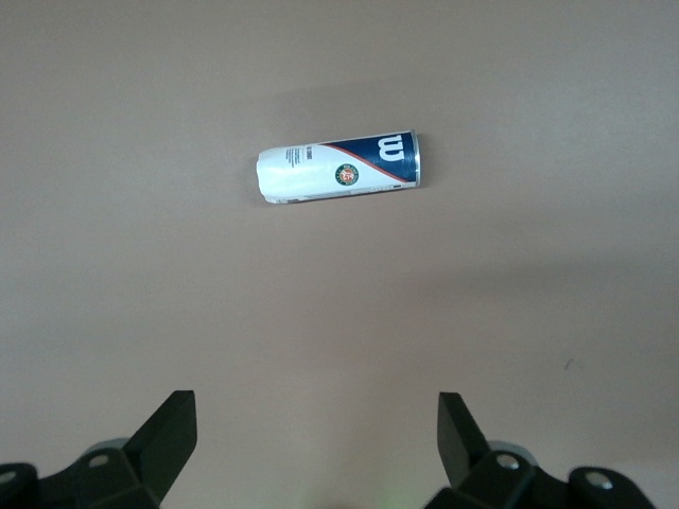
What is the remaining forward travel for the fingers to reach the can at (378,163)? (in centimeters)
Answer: 37.0 cm.
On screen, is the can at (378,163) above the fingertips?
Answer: Yes.
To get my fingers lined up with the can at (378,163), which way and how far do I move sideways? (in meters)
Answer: Right 0.054 m.
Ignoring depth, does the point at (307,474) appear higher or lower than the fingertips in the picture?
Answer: Lower.
